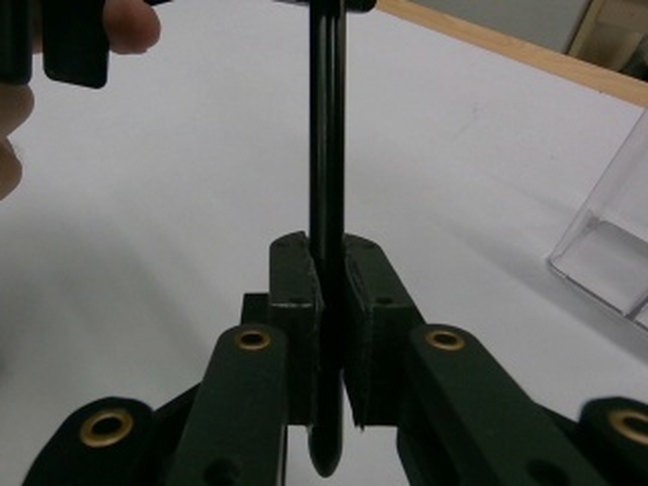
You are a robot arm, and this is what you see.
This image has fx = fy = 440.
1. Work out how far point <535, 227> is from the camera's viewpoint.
0.26 meters.
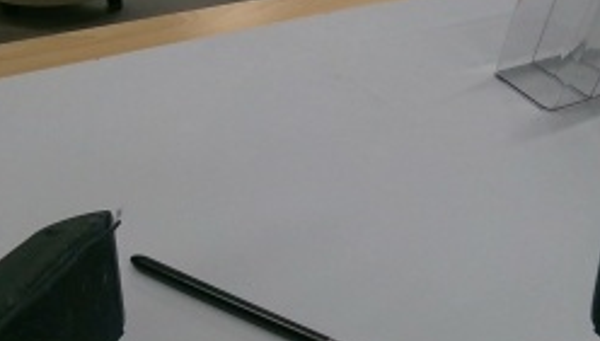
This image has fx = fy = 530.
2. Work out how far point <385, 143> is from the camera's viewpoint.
0.33 meters.
